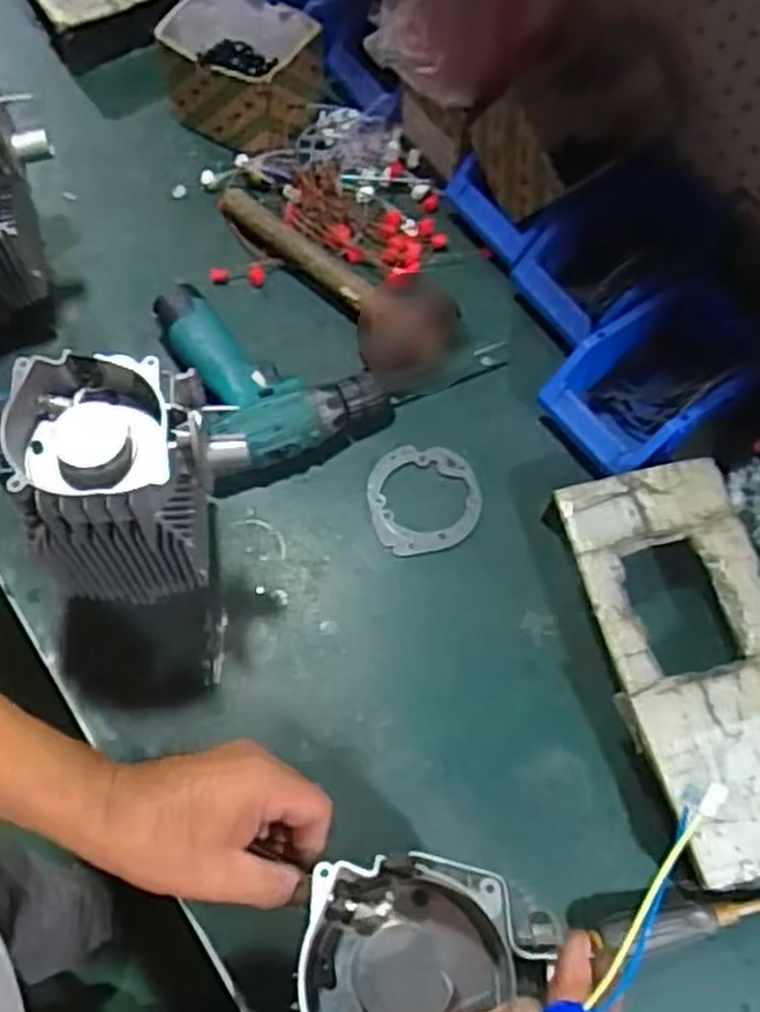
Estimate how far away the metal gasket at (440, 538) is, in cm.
75.1
